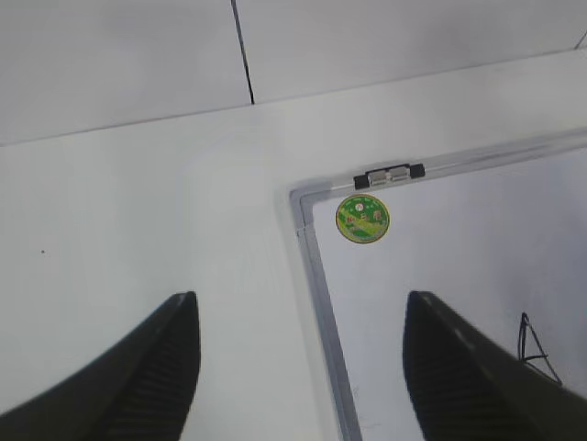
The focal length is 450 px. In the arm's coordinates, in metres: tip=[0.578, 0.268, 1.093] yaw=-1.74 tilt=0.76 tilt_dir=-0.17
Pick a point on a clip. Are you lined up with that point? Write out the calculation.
Clip: pixel (390, 175)
Going straight down, the gripper lands at: (296, 373)
Offset right in the picture ~ 0.096 m
Offset up in the picture ~ 0.193 m
Picture right, in the arm's axes = (cos(yaw), sin(yaw)) = (cos(-1.74), sin(-1.74)) = (-0.168, -0.986)
Picture up, in the arm's axes = (-sin(yaw), cos(yaw)) = (0.986, -0.168)
Move = offset right * picture right + offset up * picture up = 0.096 * (-0.168, -0.986) + 0.193 * (0.986, -0.168) = (0.174, -0.127) m
New position = tip + move = (0.578, 0.268) + (0.174, -0.127) = (0.752, 0.141) m
Length of the move = sqrt(0.174**2 + (-0.127)**2) = 0.215 m
Lined up (within 0.02 m)? 0.215 >= 0.02, so no
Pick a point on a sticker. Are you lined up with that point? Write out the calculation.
Sticker: pixel (362, 217)
Going straight down, the gripper lands at: (296, 373)
Offset right in the picture ~ 0.066 m
Offset up in the picture ~ 0.147 m
Picture right, in the arm's axes = (cos(yaw), sin(yaw)) = (cos(-1.74), sin(-1.74)) = (-0.168, -0.986)
Picture up, in the arm's axes = (-sin(yaw), cos(yaw)) = (0.986, -0.168)
Move = offset right * picture right + offset up * picture up = 0.066 * (-0.168, -0.986) + 0.147 * (0.986, -0.168) = (0.134, -0.090) m
New position = tip + move = (0.578, 0.268) + (0.134, -0.090) = (0.712, 0.178) m
Length of the move = sqrt(0.134**2 + (-0.090)**2) = 0.161 m
Lined up (within 0.02 m)? 0.161 >= 0.02, so no
